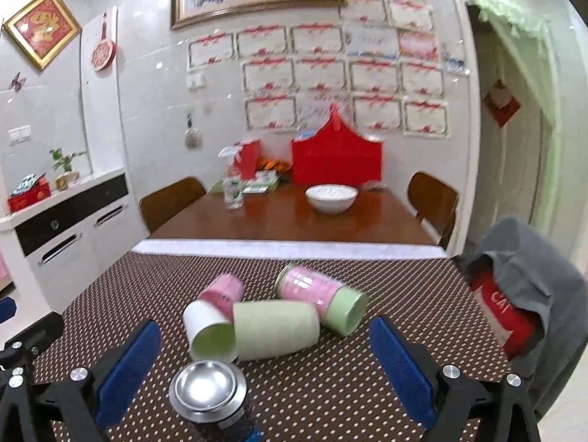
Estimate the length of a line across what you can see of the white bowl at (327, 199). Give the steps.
Physical size ≈ 15.3 cm
Edges: (308, 199), (355, 199)
Apparent size = 355 - 308 = 47 px
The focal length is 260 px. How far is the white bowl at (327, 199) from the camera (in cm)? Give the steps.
Depth = focal length × physical size / apparent size = 260 × 15.3 / 47 = 84.6 cm
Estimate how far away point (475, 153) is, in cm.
105.9
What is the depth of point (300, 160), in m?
1.144
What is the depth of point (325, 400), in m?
0.269
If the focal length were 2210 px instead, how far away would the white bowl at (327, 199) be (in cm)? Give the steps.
Depth = focal length × physical size / apparent size = 2210 × 15.3 / 47 = 719.4 cm
